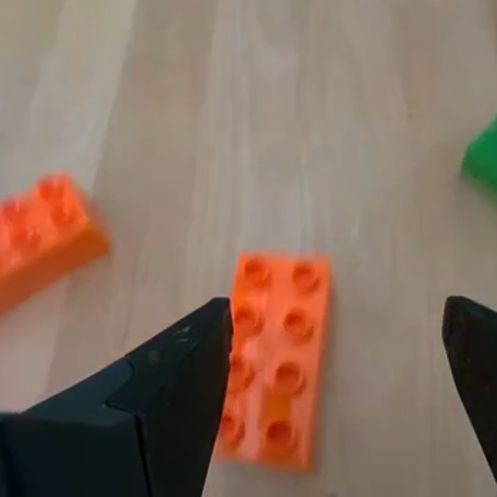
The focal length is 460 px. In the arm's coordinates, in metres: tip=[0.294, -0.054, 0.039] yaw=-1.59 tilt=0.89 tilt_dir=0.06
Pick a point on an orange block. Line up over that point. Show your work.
Orange block: pixel (279, 358)
Going straight down, the gripper lands at: (341, 380)
Error right in the image: about -0.018 m
Error up in the image: about 0.003 m
Image right, in the arm's axes = (cos(yaw), sin(yaw)) = (cos(-1.59), sin(-1.59)) = (-0.019, -1.000)
Image up, in the arm's axes = (-sin(yaw), cos(yaw)) = (1.000, -0.019)
Move = error right * image right + error up * image up = -0.018 * (-0.019, -1.000) + 0.003 * (1.000, -0.019) = (0.003, 0.018) m
Target = tip + move = (0.294, -0.054) + (0.003, 0.018) = (0.297, -0.036) m
Distance to move = sqrt(0.003^2 + 0.018^2) = 0.018 m
Lined up already (within 0.02 m)? 0.018 < 0.02, so yes
